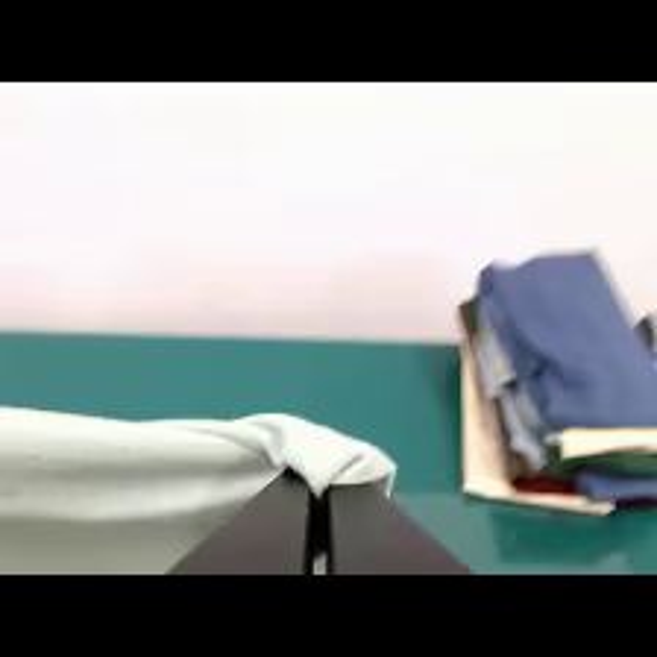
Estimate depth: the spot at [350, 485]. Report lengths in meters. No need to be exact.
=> 0.14 m.
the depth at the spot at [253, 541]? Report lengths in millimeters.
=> 114 mm.
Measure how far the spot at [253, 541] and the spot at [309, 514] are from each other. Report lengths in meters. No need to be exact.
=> 0.02 m.
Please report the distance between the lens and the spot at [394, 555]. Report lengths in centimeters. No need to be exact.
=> 11 cm.
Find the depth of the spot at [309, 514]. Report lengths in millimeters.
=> 130 mm.
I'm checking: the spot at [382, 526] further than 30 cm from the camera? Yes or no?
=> No.
